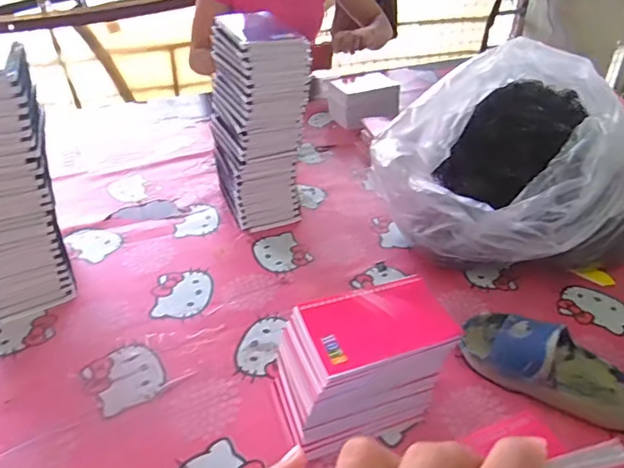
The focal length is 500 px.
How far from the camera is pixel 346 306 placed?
1.596 feet

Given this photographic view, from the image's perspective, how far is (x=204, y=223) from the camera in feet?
2.515

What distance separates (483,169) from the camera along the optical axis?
2.211 ft

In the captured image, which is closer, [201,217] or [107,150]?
[201,217]

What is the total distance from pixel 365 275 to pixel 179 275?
243 millimetres

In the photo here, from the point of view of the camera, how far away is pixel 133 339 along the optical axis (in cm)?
59.5

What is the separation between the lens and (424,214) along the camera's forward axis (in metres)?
0.646

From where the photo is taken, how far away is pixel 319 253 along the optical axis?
72.2 cm

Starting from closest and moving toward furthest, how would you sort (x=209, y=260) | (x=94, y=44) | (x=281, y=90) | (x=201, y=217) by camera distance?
1. (x=281, y=90)
2. (x=209, y=260)
3. (x=201, y=217)
4. (x=94, y=44)

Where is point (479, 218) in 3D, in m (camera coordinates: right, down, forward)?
(0.198, -0.021, 0.593)

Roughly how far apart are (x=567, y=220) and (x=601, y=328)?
13.3cm

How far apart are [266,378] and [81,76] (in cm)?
141.7

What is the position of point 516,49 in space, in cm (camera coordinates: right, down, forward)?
(30.7, -27.7, 71.3)

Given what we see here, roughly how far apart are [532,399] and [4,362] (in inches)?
21.71

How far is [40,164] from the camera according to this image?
547 mm

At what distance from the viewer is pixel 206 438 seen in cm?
50.8

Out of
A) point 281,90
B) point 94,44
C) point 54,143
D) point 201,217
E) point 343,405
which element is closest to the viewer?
point 343,405

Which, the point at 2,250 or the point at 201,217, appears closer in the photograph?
the point at 2,250

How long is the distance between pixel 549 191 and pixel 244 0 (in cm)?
104.2

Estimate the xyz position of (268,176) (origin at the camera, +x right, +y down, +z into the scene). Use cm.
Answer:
(-6.1, -8.5, 71.7)

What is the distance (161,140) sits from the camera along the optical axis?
96.2 cm

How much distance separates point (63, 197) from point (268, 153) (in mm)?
352

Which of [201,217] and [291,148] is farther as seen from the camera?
[201,217]
